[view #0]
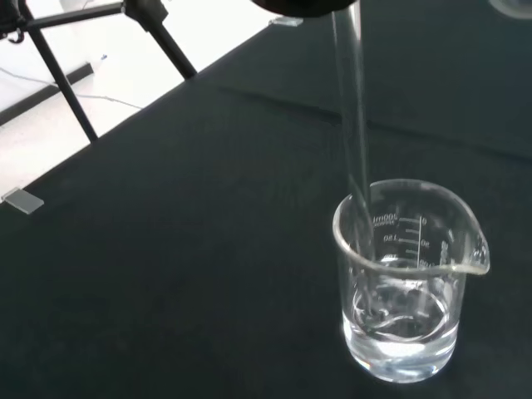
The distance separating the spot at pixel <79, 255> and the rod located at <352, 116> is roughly 28.3cm.
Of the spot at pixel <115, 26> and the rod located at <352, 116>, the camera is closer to the rod located at <352, 116>.
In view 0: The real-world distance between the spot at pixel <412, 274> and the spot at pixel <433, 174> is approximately 21.8cm.
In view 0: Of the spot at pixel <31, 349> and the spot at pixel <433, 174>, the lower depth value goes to the spot at pixel <31, 349>.
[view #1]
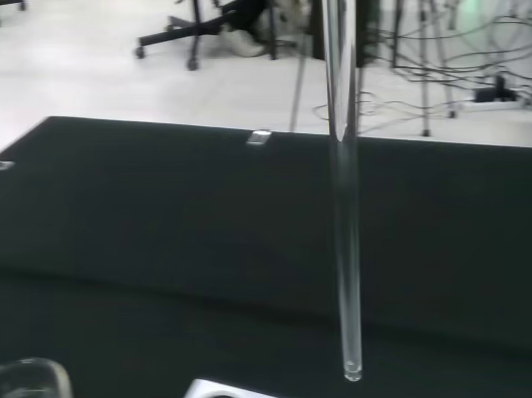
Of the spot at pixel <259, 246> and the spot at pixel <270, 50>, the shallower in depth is the spot at pixel <259, 246>.
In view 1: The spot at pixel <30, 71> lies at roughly 330.7cm from the camera.
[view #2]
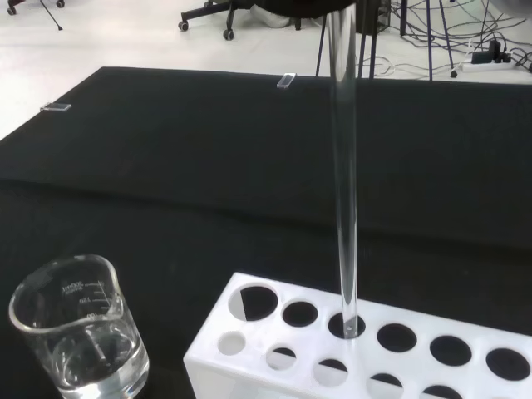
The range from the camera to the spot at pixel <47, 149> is 68.6cm.
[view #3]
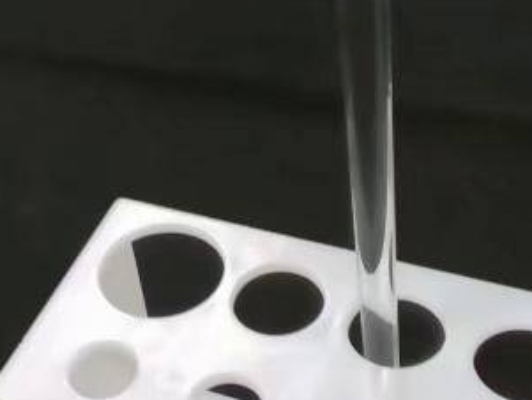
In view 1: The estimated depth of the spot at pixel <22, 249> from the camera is 65.1cm.
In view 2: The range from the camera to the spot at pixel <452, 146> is 59.2cm.
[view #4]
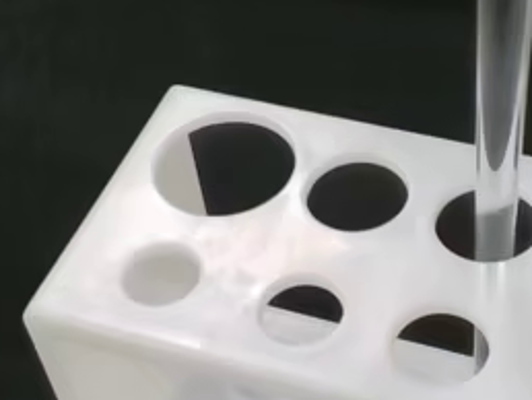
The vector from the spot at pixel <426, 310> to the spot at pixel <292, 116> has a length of 6.4cm.
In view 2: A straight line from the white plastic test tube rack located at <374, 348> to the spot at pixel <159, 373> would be 18.4cm long.
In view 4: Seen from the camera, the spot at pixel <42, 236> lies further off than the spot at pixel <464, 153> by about 11.9cm.
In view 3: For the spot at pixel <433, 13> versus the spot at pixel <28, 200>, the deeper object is the spot at pixel <433, 13>.
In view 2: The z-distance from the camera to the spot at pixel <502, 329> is 38.8cm.
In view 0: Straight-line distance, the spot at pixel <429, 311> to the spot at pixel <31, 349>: 26.1cm.
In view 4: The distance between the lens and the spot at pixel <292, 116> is 28.6cm.
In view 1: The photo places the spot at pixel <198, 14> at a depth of 332.9cm.
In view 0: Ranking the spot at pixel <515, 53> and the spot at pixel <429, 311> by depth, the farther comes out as the spot at pixel <515, 53>.
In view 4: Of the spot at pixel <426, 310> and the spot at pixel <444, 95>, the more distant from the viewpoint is the spot at pixel <444, 95>.
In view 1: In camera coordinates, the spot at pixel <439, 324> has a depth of 52.0cm.
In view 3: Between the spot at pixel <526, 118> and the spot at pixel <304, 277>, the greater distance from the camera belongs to the spot at pixel <526, 118>.
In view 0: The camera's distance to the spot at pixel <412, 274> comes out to 22.7cm.
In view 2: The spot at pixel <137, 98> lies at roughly 78.6cm from the camera.
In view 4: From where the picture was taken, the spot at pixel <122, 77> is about 43.5cm away.
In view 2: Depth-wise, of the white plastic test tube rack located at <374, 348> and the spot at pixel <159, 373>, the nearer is the white plastic test tube rack located at <374, 348>.
